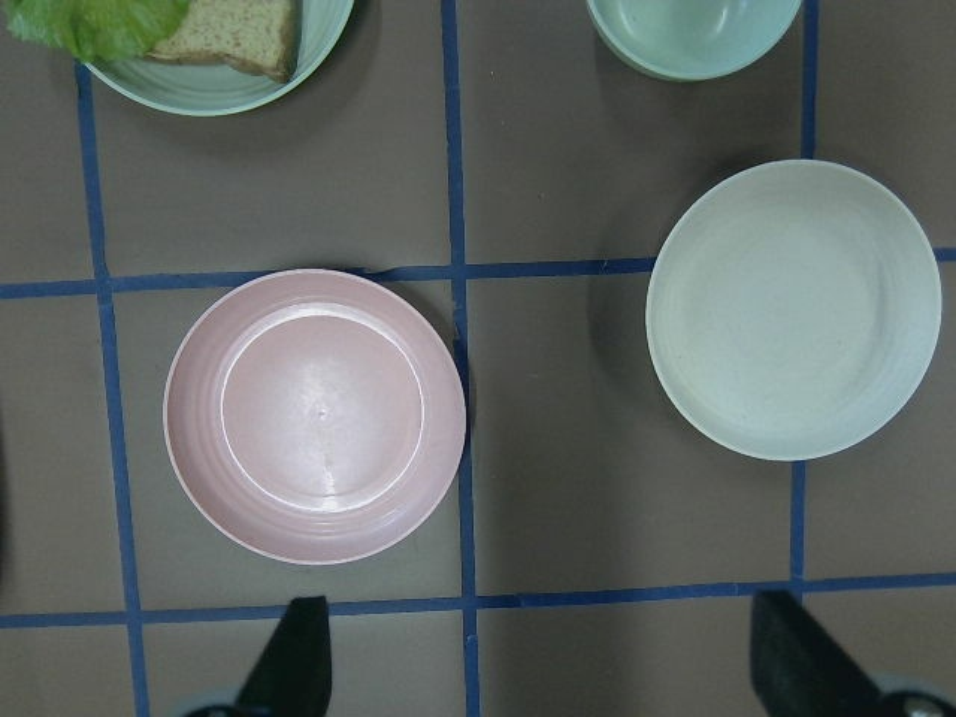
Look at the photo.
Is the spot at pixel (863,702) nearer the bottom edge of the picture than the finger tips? yes
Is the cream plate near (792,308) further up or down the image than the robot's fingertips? up
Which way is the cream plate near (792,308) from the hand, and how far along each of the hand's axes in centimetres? 20.2 to the right, 5.7 up, 33.4 forward
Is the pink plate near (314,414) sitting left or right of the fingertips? left
